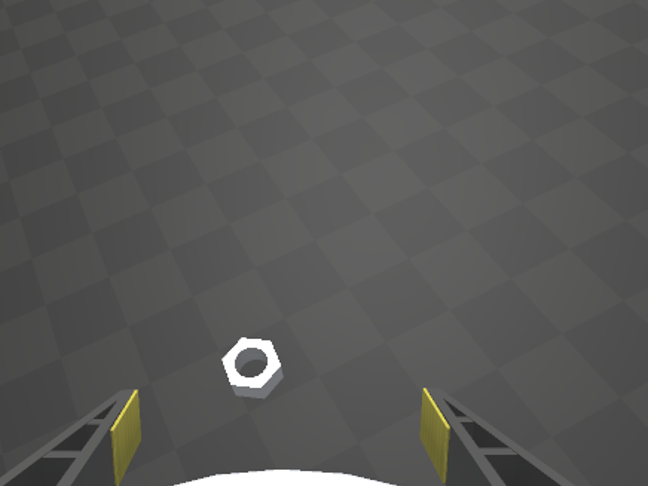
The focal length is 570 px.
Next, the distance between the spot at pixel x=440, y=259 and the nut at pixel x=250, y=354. About 8.9 centimeters
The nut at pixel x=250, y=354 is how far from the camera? About 21.2 centimeters
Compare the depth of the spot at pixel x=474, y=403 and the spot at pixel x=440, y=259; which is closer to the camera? The spot at pixel x=474, y=403
